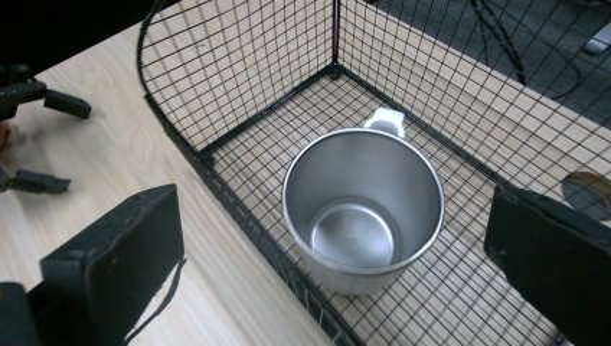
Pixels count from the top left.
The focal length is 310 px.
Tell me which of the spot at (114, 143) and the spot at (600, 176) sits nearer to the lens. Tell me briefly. The spot at (600, 176).
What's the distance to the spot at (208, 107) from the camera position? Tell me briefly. That's 35.5 centimeters.
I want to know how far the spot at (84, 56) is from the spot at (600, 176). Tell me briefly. Close to 60.4 centimeters.
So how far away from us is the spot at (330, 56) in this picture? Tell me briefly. It's 39.3 centimeters away.
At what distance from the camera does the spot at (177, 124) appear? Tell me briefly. Somewhere near 34.7 centimeters.
